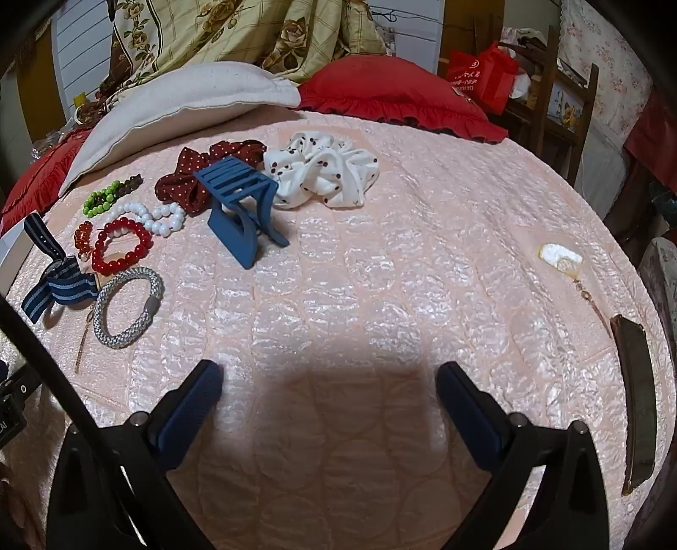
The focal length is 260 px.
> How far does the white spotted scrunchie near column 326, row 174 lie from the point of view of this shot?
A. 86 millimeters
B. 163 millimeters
B.
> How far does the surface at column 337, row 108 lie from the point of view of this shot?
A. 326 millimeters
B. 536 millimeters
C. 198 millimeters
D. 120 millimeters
A.
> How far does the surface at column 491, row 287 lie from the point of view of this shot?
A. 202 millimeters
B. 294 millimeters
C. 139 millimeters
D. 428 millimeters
C.
